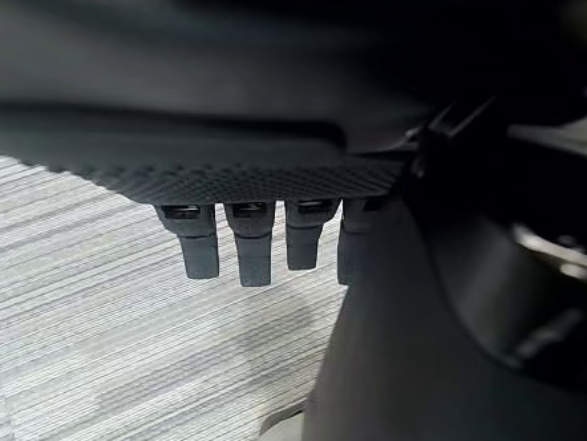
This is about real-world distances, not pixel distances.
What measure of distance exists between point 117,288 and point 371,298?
1.750 feet

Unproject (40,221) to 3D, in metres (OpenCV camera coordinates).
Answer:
(-0.357, 0.001, 0.550)

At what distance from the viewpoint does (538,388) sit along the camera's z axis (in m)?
0.046

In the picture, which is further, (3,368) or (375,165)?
(3,368)

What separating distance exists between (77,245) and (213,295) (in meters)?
0.203

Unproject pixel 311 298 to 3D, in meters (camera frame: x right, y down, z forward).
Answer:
(0.025, 0.111, 0.567)

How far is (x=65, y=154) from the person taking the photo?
63mm

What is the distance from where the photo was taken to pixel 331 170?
75 millimetres

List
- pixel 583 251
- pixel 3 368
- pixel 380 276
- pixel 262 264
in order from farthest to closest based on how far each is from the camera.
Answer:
pixel 3 368, pixel 262 264, pixel 380 276, pixel 583 251

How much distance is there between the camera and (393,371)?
0.209ft

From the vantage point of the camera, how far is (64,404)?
1.579ft

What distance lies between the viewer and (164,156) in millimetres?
67

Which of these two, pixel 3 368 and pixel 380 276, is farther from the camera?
pixel 3 368

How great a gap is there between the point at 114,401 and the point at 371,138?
0.545 m

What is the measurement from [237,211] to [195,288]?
0.442 metres

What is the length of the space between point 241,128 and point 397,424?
0.170 ft

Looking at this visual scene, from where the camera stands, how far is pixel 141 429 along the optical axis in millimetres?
484

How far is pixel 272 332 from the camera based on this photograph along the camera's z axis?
543 millimetres

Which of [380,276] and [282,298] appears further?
[282,298]

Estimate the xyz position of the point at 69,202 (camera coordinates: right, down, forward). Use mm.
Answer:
(-321, -25, 564)

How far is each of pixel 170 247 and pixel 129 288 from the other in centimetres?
7.8

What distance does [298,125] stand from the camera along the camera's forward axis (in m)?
0.062

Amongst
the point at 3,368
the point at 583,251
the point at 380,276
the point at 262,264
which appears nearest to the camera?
the point at 583,251
